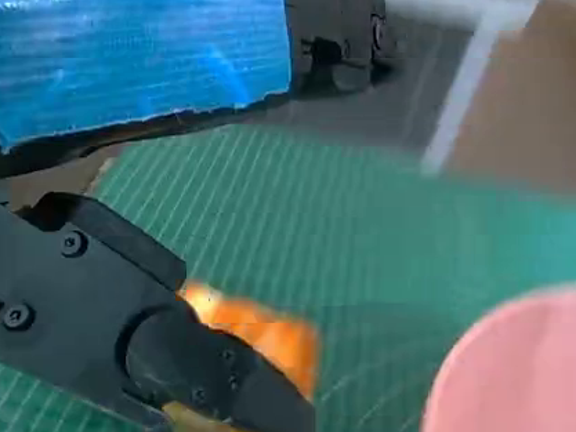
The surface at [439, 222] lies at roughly 371 mm from the camera.
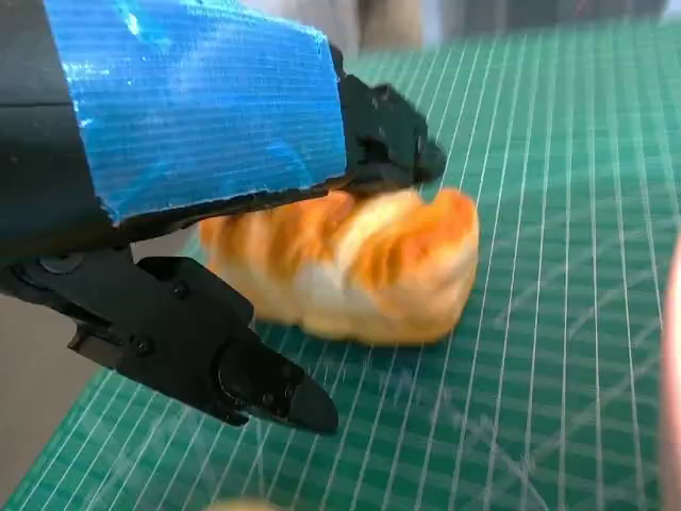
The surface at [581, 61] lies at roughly 250 mm from the camera.
